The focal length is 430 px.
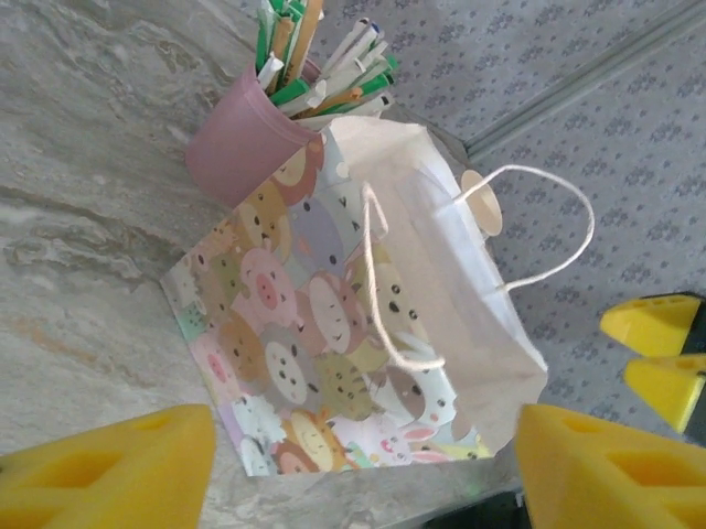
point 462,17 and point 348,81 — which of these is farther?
point 462,17

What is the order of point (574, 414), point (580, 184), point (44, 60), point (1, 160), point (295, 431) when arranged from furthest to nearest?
point (580, 184) → point (44, 60) → point (1, 160) → point (295, 431) → point (574, 414)

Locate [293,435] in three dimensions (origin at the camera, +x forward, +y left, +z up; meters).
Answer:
(0.340, 0.051, -0.135)

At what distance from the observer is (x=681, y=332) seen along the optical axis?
30.6cm

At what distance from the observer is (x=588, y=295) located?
84.3 centimetres

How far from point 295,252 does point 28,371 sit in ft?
0.77

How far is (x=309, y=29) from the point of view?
387mm

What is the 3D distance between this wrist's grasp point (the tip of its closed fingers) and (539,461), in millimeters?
35

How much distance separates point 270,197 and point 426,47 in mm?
645

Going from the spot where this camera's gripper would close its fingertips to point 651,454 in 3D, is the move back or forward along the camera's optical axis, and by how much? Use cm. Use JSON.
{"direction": "back", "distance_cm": 2.4}

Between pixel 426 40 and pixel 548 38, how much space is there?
24.1cm

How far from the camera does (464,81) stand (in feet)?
2.90

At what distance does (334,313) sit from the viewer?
27.2 cm

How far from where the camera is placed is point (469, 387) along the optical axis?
13.96 inches

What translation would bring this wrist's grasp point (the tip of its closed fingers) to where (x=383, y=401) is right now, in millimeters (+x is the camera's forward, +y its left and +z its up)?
(175, -14, -50)

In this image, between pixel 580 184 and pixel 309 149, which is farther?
pixel 580 184

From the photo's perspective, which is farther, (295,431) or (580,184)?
(580,184)

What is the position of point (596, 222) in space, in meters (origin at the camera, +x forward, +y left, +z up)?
(0.854, -0.472, 0.086)

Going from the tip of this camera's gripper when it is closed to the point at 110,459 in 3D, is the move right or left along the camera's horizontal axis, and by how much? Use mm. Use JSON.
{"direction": "left", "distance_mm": 41}

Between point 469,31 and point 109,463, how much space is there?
870 mm

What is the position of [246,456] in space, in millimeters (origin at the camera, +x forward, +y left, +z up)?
(404, 105, -180)

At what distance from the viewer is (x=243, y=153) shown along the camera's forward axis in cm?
44.1

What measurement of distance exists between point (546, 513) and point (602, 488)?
2.3 cm

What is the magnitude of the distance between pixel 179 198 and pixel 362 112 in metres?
0.22

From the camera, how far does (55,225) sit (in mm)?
377

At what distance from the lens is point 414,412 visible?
257 millimetres

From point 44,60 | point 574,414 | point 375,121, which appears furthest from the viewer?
point 44,60
